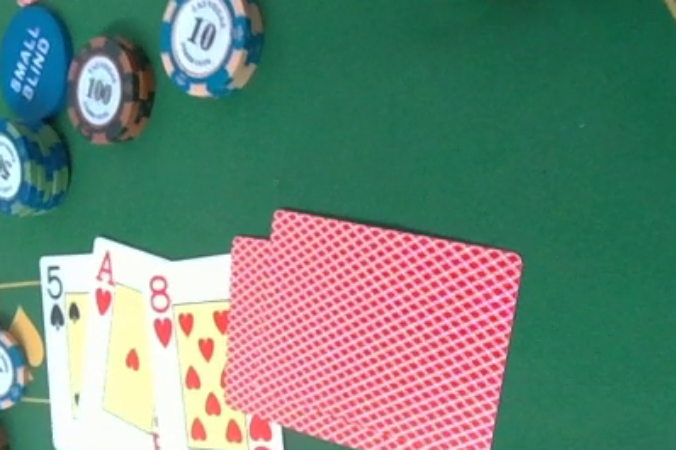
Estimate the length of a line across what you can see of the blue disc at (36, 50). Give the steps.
Real size ≈ 5.0 cm
Edges: (36, 5), (36, 124)
Size in the image = 124 - 5 = 119 px
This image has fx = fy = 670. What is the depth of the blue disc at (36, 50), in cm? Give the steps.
Depth = focal length × real size / size in the image = 670 × 5.0 / 119 = 28.2 cm
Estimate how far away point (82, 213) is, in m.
0.280
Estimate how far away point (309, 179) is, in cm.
21.9
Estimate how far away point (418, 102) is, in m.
0.196
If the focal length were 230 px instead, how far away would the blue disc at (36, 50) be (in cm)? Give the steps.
Depth = focal length × real size / size in the image = 230 × 5.0 / 119 = 9.7 cm
